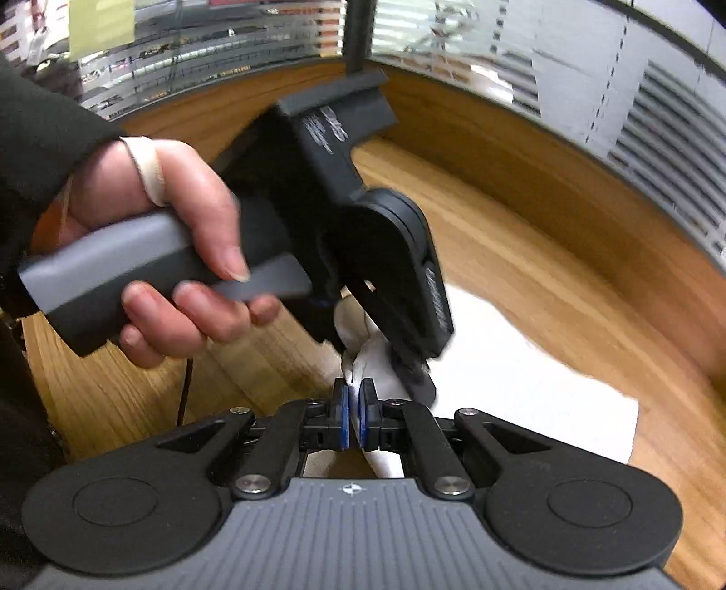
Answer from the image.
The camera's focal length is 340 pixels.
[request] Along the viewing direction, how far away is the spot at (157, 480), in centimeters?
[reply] Around 4.5 centimeters.
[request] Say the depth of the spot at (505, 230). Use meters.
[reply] That's 0.392 meters.
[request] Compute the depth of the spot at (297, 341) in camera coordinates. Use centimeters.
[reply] Approximately 28.6 centimeters.
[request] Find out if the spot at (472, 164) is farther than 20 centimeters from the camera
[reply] Yes
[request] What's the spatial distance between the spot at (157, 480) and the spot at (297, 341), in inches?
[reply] Somewhere around 9.5 inches.
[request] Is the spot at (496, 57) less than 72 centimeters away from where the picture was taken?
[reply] Yes
